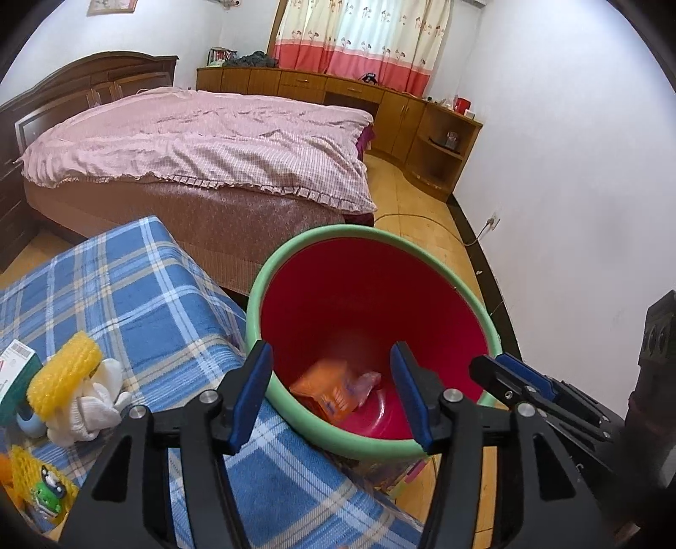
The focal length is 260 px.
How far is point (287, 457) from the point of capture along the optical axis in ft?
0.457

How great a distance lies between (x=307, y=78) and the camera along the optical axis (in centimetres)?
216.6

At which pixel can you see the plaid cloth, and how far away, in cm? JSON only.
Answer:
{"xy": [140, 296], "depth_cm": 19.8}

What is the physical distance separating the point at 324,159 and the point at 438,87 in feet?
9.042

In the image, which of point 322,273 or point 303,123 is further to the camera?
point 303,123

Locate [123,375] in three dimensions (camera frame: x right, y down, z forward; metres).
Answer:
(-0.167, 0.075, 0.143)

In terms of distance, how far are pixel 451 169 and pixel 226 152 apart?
2046mm

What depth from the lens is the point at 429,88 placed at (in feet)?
7.401

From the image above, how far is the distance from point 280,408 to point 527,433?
0.149 m

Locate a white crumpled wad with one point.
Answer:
(99, 408)

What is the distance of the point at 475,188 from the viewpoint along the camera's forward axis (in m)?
1.604

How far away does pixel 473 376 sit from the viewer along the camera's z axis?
14.4cm

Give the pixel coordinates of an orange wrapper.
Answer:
(328,391)

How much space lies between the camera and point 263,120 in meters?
0.955

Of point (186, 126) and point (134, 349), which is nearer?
point (134, 349)

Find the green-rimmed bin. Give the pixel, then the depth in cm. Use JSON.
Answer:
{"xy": [422, 303], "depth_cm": 32.1}

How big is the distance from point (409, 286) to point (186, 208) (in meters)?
0.587

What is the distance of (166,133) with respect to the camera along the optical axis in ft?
2.466

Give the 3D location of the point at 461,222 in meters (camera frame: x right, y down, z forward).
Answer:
(0.944, -0.427, 1.742)

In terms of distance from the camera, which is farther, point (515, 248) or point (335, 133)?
point (515, 248)

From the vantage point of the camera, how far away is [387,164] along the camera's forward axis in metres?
2.516
